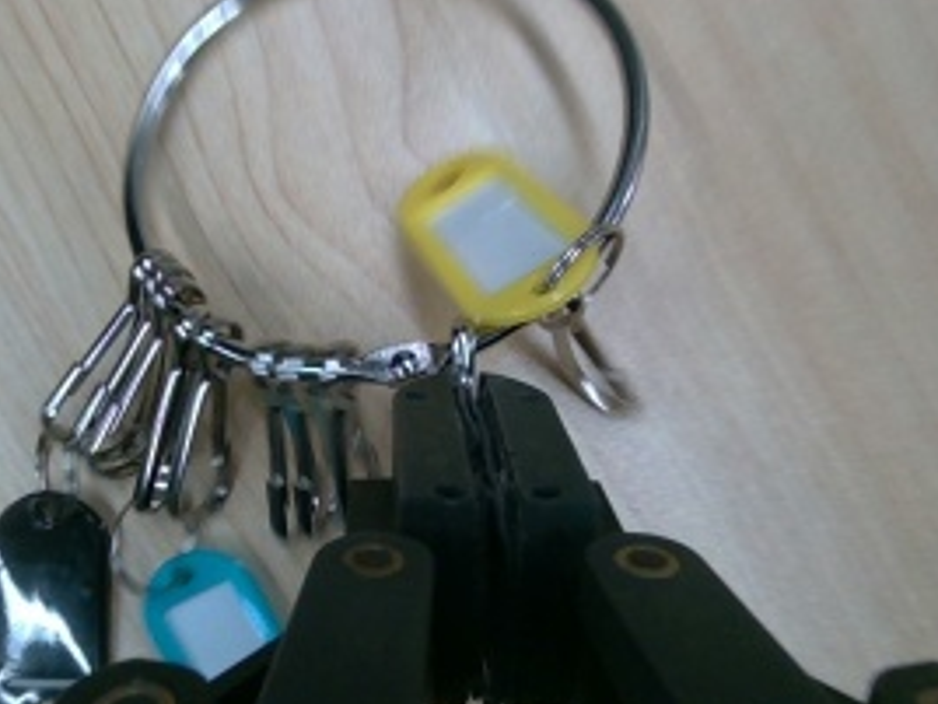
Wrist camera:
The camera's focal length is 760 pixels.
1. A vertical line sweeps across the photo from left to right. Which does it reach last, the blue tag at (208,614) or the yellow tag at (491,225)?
The yellow tag.
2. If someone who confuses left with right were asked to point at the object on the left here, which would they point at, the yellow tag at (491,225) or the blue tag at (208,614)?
The yellow tag.
